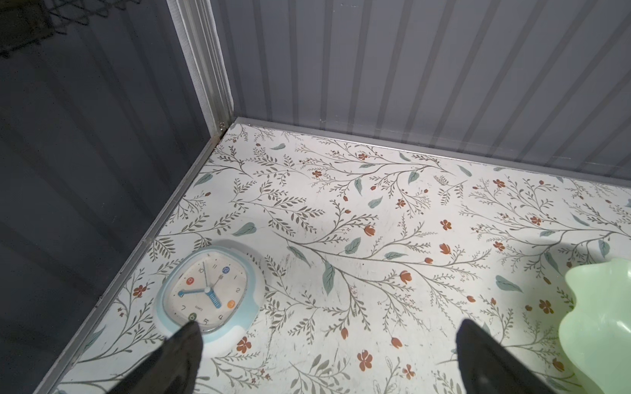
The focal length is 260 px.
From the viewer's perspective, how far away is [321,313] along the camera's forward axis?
0.980 ft

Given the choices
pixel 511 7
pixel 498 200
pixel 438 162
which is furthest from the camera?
pixel 438 162

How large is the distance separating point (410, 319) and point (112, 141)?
41.5cm

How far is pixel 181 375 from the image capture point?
0.085 metres

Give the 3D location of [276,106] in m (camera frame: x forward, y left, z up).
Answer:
(0.520, 0.078, 0.173)

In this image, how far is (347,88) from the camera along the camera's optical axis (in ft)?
1.513

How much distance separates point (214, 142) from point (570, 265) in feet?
2.011

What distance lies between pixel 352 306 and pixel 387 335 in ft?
0.154

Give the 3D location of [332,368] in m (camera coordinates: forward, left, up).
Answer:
(0.268, -0.019, -0.164)

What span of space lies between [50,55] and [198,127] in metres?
0.246

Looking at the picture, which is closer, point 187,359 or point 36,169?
point 187,359

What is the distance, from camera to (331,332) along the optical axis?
0.287 m

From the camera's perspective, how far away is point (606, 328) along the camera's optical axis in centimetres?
28.6

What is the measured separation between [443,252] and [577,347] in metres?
0.157

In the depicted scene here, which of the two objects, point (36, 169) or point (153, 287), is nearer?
point (36, 169)

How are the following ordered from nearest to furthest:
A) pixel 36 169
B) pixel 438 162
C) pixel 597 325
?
1. pixel 36 169
2. pixel 597 325
3. pixel 438 162

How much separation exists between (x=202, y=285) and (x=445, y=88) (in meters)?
0.453

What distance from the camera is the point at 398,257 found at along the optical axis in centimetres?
34.1

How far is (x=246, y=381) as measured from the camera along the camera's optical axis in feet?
0.857

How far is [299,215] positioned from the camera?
37.9cm

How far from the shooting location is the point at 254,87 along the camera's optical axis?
498mm

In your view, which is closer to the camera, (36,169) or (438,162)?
(36,169)

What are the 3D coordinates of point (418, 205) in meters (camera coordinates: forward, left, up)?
(0.394, -0.162, -0.013)
